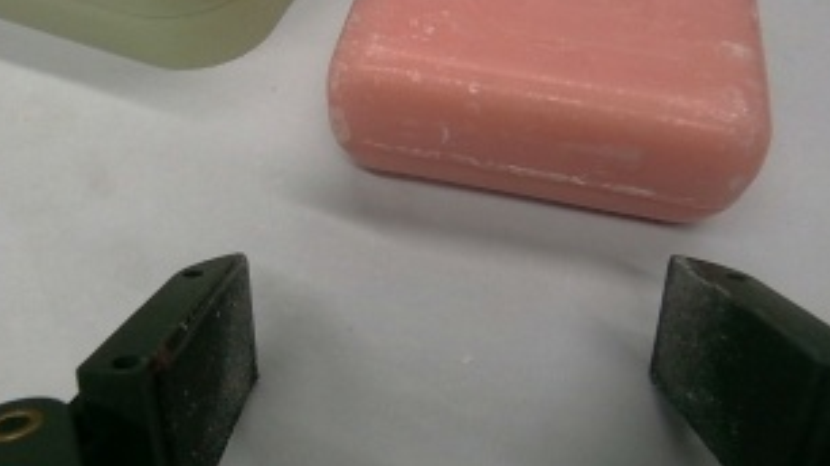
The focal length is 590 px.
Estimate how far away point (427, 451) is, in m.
0.10
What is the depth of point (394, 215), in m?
0.12
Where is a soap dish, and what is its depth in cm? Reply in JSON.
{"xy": [177, 9], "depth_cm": 12.6}
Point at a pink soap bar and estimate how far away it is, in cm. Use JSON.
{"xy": [549, 71], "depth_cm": 9.7}
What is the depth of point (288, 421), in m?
0.10
